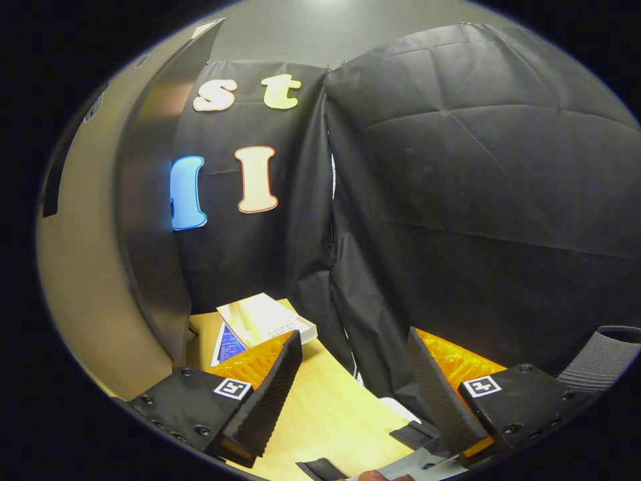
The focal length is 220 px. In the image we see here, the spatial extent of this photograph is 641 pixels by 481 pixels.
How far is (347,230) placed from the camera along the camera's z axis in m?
0.904

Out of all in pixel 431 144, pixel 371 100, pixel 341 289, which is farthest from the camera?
pixel 341 289

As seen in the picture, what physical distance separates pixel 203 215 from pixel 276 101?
66.6 centimetres

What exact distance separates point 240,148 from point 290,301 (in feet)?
2.609

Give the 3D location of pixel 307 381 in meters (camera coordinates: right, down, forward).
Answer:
(-0.046, 0.369, 0.397)

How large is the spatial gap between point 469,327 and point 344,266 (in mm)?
569

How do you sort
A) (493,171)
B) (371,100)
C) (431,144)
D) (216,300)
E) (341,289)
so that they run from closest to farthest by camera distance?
(493,171) < (431,144) < (371,100) < (216,300) < (341,289)

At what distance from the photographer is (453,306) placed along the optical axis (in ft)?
1.623

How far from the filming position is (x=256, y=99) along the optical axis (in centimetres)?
73.6

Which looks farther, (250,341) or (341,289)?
(341,289)

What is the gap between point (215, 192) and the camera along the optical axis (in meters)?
0.722

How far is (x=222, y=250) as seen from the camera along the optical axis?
766 millimetres

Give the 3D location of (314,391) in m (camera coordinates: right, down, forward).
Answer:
(-0.031, 0.376, 0.363)

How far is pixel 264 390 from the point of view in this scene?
0.071 metres

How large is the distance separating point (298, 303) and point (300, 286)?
0.316 ft

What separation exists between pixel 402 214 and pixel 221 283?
72.6cm

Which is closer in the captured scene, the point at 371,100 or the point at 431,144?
the point at 431,144

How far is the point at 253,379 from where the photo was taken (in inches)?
3.20

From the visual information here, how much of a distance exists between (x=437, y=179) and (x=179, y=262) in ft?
2.434

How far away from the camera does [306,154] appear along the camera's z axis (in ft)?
2.920

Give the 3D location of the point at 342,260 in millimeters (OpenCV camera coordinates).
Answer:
(95, 99, 907)

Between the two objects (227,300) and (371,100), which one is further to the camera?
(227,300)

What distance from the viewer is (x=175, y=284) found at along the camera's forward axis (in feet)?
1.416
